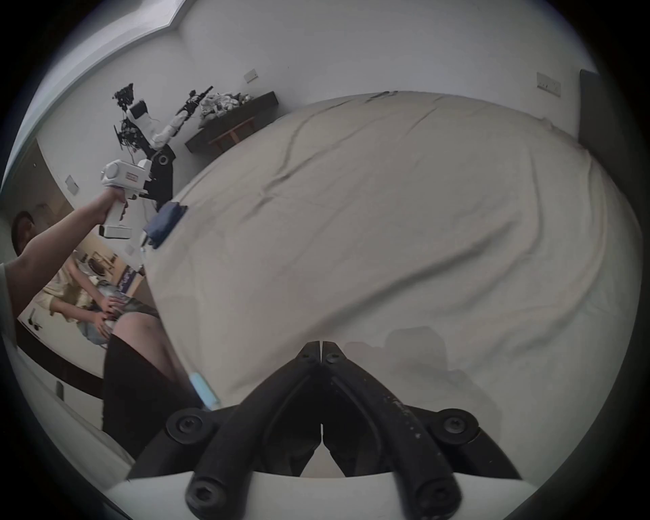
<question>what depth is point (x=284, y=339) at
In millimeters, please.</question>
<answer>It's about 180mm away.</answer>
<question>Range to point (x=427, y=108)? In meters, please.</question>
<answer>The depth is 0.512m.</answer>
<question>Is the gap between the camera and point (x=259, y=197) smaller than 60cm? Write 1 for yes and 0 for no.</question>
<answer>1</answer>
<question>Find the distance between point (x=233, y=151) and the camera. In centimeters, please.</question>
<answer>Approximately 84.9cm.</answer>
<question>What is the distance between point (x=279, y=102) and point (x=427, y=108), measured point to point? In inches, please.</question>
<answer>approx 54.1in</answer>
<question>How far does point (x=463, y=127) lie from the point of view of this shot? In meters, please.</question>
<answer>The camera is 0.355m from point (x=463, y=127).</answer>
